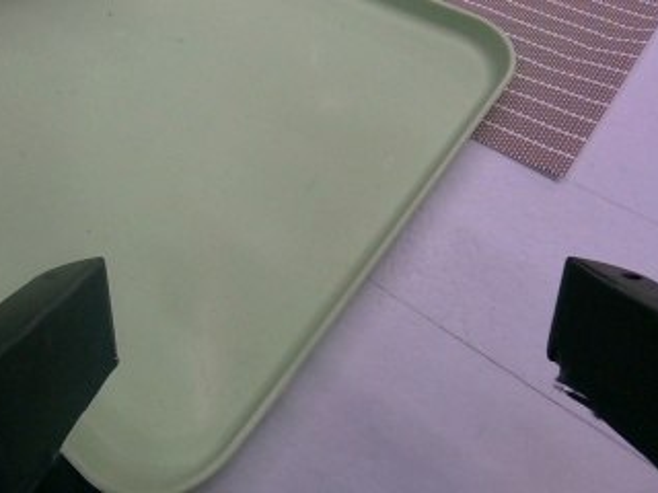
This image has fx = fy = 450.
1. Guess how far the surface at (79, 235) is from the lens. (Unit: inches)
around 7.5 inches
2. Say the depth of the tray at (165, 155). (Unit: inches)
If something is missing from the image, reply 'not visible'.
around 8.3 inches
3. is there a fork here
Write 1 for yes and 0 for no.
0
